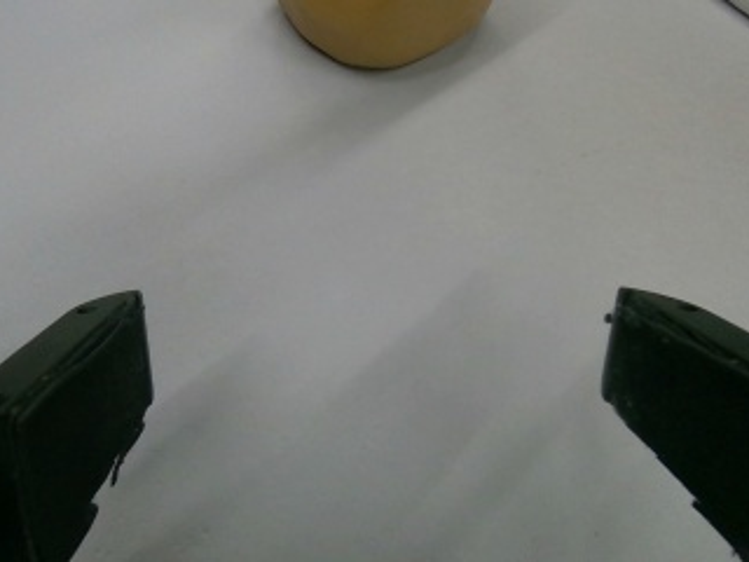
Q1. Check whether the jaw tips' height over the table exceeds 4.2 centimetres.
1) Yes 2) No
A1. 2

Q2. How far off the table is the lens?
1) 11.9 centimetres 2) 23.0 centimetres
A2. 1

